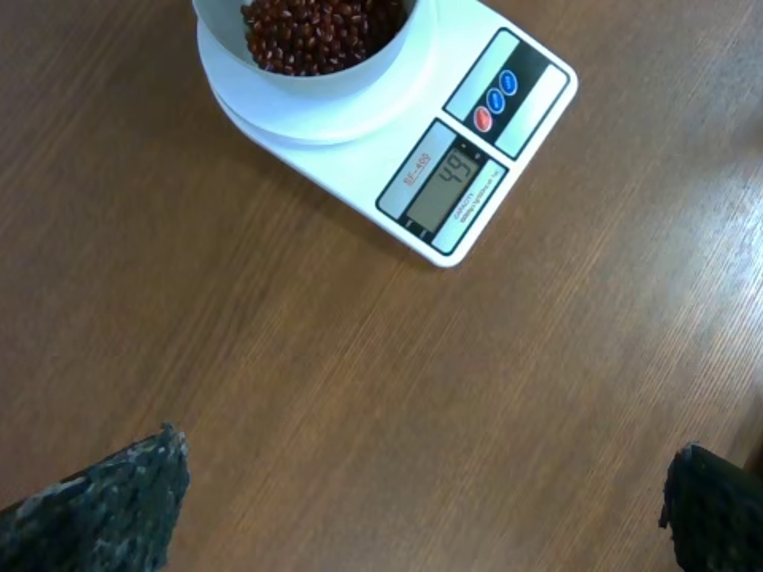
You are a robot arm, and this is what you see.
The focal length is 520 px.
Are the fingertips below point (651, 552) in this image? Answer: no
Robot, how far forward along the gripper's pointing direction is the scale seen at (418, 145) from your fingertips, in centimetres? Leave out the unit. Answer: 25.0
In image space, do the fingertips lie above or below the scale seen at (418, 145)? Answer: below
